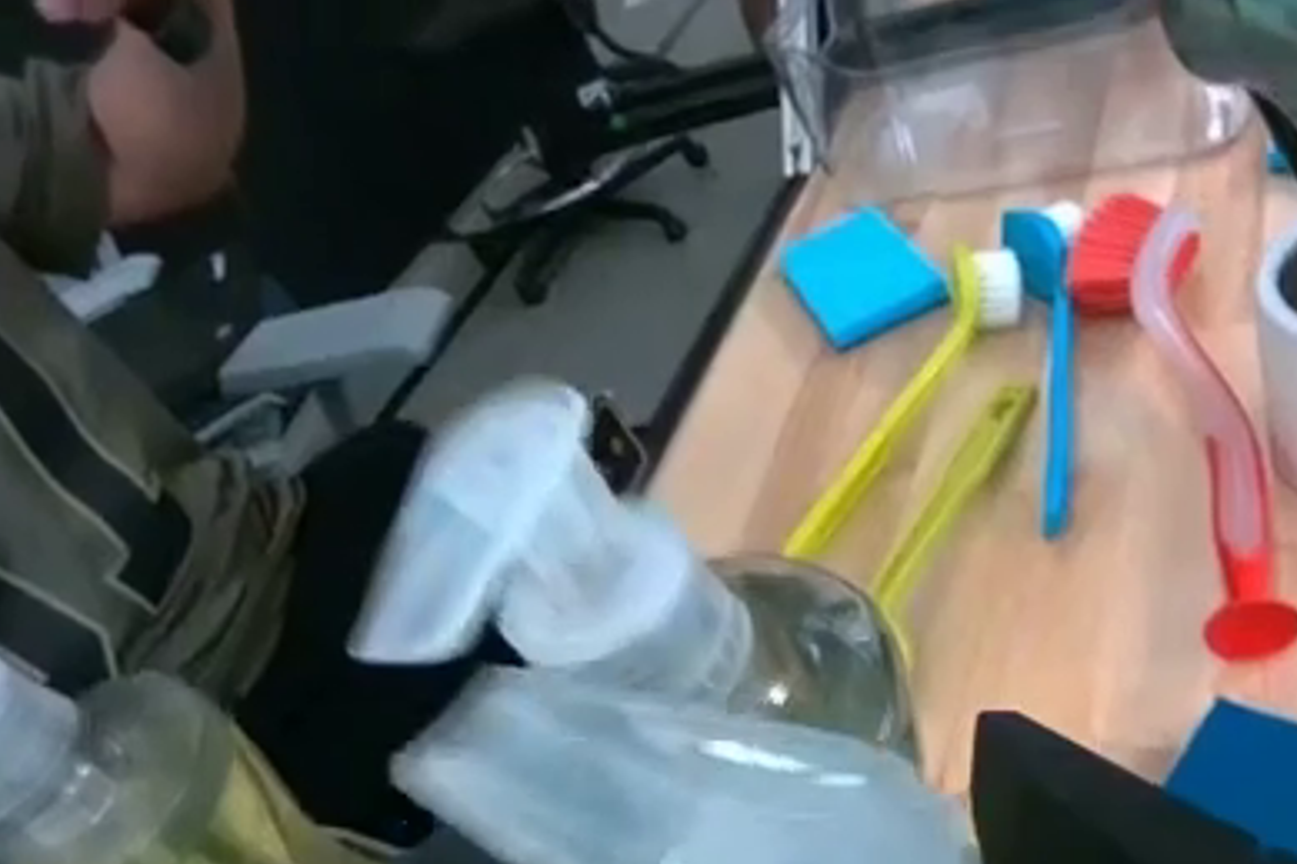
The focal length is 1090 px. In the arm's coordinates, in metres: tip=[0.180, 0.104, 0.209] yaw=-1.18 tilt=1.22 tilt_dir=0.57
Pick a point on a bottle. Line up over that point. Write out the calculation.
Bottle: pixel (151, 858)
Where the gripper would land: below the picture
Error right in the picture ~ -0.134 m
Error up in the picture ~ 0.040 m
Picture right, in the arm's axes = (cos(yaw), sin(yaw)) = (cos(-1.18), sin(-1.18)) = (0.381, -0.925)
Picture up, in the arm's axes = (-sin(yaw), cos(yaw)) = (0.925, 0.381)
Move = error right * picture right + error up * picture up = -0.134 * (0.381, -0.925) + 0.040 * (0.925, 0.381) = (-0.014, 0.139) m
Goal = tip + move = (0.180, 0.104) + (-0.014, 0.139) = (0.166, 0.243) m
Distance to move = sqrt((-0.014)**2 + 0.139**2) = 0.140 m
Already lined up (within 0.02 m)? 0.140 >= 0.02, so no
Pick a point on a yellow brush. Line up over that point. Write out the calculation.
Yellow brush: pixel (981, 271)
Where the gripper would land: below the picture
Error right in the picture ~ 0.035 m
Error up in the picture ~ 0.406 m
Picture right, in the arm's axes = (cos(yaw), sin(yaw)) = (cos(-1.18), sin(-1.18)) = (0.381, -0.925)
Picture up, in the arm's axes = (-sin(yaw), cos(yaw)) = (0.925, 0.381)
Move = error right * picture right + error up * picture up = 0.035 * (0.381, -0.925) + 0.406 * (0.925, 0.381) = (0.389, 0.122) m
Goal = tip + move = (0.180, 0.104) + (0.389, 0.122) = (0.569, 0.226) m
Distance to move = sqrt(0.389**2 + 0.122**2) = 0.408 m
Already lined up (within 0.02 m)? 0.408 >= 0.02, so no
